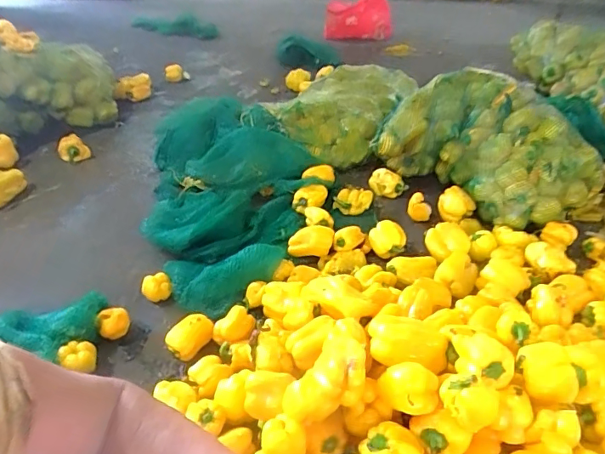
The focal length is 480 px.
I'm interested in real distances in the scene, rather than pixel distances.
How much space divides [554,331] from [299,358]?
1.624ft

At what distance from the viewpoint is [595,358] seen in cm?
71.8

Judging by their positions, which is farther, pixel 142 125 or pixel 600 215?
pixel 142 125

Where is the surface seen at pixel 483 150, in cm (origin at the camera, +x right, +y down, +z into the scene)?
(52.2, -22.1, 133.7)

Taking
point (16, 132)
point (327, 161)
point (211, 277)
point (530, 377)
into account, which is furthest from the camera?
point (16, 132)

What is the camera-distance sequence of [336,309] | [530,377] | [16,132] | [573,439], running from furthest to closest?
[16,132] → [336,309] → [530,377] → [573,439]

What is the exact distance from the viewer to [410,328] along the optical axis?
2.521 feet

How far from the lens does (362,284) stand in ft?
3.51

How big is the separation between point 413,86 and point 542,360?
1.52 metres

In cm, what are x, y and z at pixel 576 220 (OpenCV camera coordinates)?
(82.3, -1.9, 137.8)

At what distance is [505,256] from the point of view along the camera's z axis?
1.17 metres

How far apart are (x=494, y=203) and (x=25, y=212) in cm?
135.1

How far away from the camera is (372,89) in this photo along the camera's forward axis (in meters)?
1.87

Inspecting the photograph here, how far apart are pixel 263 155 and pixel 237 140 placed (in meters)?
0.10

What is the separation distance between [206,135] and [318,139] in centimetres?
37.5

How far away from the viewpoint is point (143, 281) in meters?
1.12

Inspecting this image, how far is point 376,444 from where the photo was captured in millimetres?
647

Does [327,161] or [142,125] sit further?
[142,125]

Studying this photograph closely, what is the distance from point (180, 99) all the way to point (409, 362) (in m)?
1.73

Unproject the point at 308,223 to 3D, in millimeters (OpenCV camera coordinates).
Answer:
(16, -10, 1304)

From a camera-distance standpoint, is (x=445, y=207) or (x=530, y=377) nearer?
(x=530, y=377)

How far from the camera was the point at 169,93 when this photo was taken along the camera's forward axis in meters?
2.18

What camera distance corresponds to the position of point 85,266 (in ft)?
4.08
